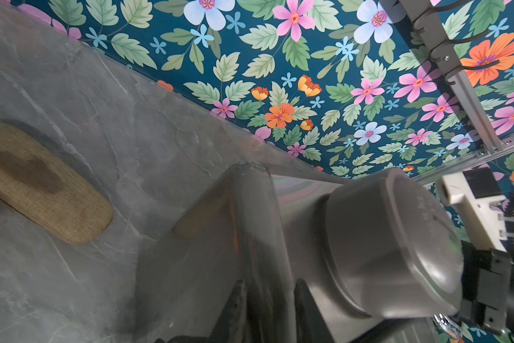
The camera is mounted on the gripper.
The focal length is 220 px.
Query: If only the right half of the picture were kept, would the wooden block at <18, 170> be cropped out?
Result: yes
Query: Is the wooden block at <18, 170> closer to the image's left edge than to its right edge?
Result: yes
